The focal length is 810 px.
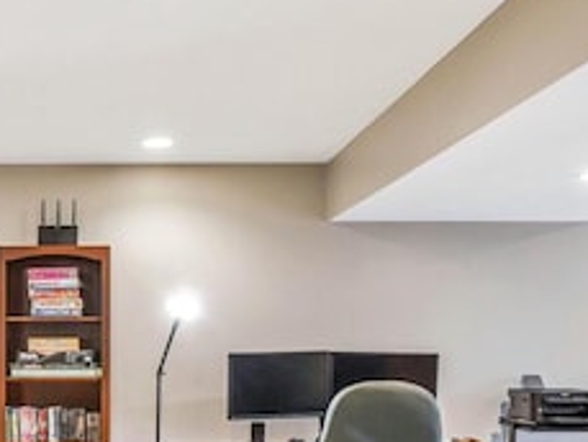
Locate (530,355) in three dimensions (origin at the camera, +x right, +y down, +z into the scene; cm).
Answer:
(129, 78, 484)

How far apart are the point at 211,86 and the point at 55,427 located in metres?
2.08

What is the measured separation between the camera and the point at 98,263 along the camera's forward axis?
14.4 ft

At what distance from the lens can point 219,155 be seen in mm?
4453

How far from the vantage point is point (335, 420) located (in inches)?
132

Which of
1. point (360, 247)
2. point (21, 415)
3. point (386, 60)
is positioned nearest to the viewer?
point (386, 60)

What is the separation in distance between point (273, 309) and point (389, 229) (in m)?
0.80

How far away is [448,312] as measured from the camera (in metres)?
4.83

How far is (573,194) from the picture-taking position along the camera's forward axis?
160 inches

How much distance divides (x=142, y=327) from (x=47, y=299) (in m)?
0.57

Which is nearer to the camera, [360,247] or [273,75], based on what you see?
[273,75]

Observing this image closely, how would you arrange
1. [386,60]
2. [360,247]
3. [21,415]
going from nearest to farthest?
[386,60] < [21,415] < [360,247]

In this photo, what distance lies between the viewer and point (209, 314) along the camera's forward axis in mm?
4580

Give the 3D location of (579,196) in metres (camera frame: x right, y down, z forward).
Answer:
(1.28, -0.09, 4.13)

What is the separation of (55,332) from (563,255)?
114 inches

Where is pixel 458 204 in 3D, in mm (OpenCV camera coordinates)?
(773, -62, 4261)

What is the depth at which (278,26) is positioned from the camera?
2.61 meters

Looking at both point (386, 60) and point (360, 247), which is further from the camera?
point (360, 247)

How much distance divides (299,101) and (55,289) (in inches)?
68.6

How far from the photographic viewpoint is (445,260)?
16.0 ft

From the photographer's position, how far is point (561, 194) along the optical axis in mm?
4040

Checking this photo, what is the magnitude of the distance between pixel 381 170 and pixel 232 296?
4.25 ft

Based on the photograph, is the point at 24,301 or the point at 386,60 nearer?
the point at 386,60
